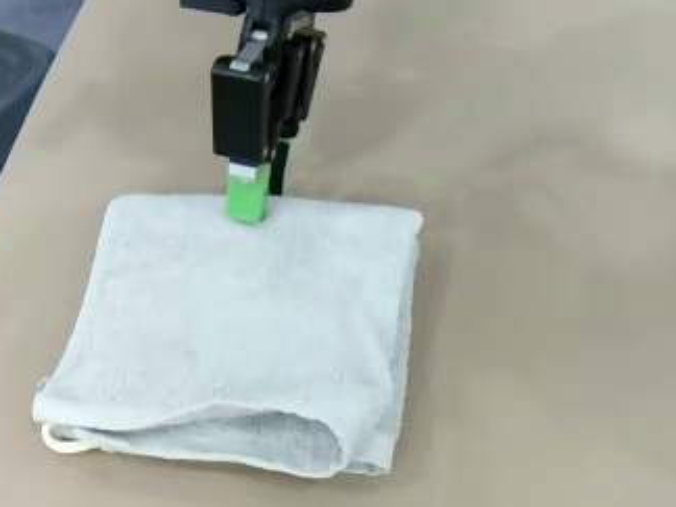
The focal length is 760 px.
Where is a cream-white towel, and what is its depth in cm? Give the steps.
Location: (240, 328)
Endpoints: (81, 315), (407, 348)
Apparent size = sqrt((407 - 81)^2 + (348 - 315)^2) = 328 px
Physical size ≈ 19.5 cm
Distance = focal length * physical size / apparent size = 760 * 19.5 / 328 = 45.2 cm
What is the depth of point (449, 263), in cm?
44.9
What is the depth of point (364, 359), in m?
0.42
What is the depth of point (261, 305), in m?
0.43
